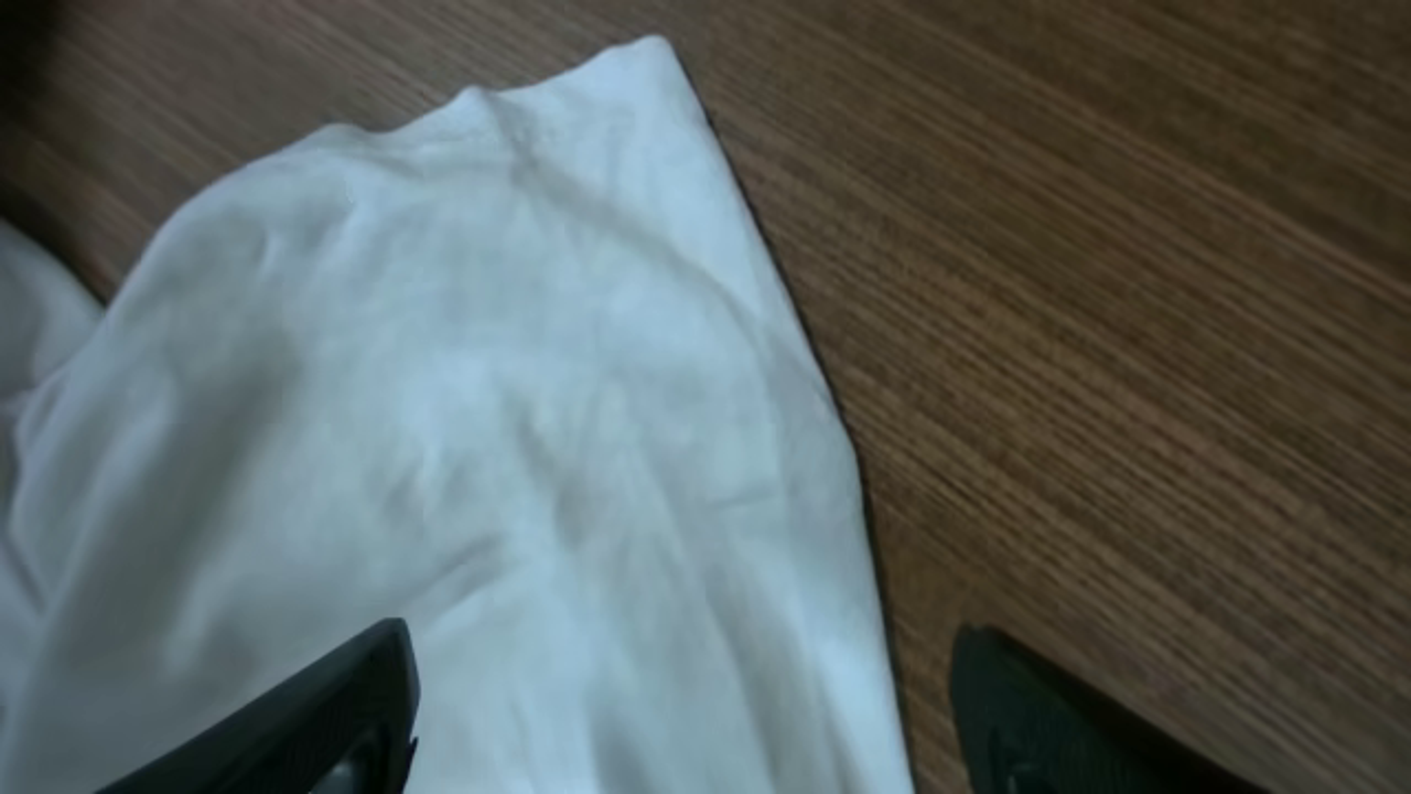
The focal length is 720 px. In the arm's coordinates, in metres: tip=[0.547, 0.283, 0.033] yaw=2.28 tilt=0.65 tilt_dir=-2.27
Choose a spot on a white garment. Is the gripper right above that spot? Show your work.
White garment: at (433, 400)
Going straight down, the gripper lands at: (724, 627)
Offset right in the image ≈ -0.063 m
Offset up in the image ≈ 0.045 m
Image right, in the arm's axes = (cos(yaw), sin(yaw)) = (cos(2.28), sin(2.28)) = (-0.651, 0.759)
Image up, in the arm's axes = (-sin(yaw), cos(yaw)) = (-0.759, -0.651)
Move = offset right × image right + offset up × image up = -0.063 × (-0.651, 0.759) + 0.045 × (-0.759, -0.651) = (0.007, -0.077) m
Goal = tip + move = (0.547, 0.283) + (0.007, -0.077) = (0.554, 0.206) m
Distance to move = √(0.007² + (-0.077)²) = 0.077 m
Lined up (within 0.02 m)? 0.077 ≥ 0.02, so no
